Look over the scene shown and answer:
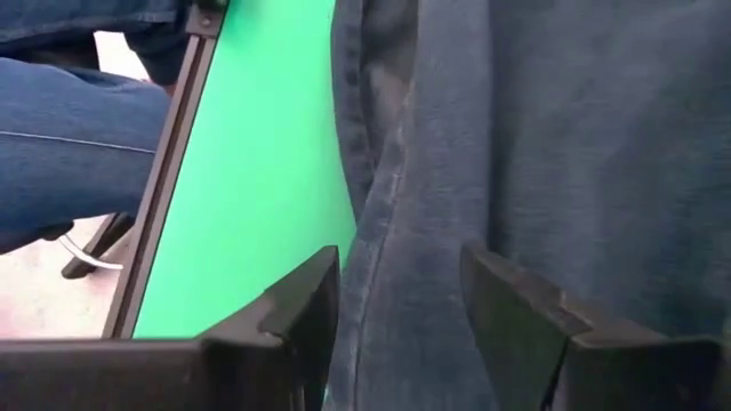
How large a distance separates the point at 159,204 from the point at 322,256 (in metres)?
0.210

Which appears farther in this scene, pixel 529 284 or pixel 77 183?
pixel 77 183

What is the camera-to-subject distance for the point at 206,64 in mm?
270

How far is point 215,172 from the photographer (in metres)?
0.257

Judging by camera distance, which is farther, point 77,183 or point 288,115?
point 77,183

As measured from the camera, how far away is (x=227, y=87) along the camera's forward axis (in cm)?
26.7

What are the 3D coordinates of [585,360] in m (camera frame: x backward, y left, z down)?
(-0.056, -0.034, 0.024)

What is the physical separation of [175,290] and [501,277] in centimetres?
22.9

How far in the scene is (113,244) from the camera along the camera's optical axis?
936 millimetres

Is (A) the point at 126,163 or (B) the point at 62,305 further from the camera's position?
(B) the point at 62,305

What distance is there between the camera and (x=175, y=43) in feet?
1.878

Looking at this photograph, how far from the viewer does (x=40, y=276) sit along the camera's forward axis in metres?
0.961

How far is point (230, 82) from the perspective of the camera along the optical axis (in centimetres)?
26.7

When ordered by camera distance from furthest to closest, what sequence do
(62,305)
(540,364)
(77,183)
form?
(62,305)
(77,183)
(540,364)

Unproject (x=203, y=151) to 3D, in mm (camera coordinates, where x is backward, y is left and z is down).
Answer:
(-260, 113, -38)

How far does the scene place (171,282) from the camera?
0.246 m

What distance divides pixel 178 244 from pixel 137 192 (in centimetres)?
20.8

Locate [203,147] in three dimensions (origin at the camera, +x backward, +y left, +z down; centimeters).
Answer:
(-26.1, 11.3, -4.1)

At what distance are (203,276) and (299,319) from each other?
0.208 meters

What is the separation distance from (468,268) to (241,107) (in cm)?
21.8

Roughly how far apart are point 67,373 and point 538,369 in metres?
0.071

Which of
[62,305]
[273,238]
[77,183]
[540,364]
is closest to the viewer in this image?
[540,364]

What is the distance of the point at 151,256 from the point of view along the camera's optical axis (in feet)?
0.818
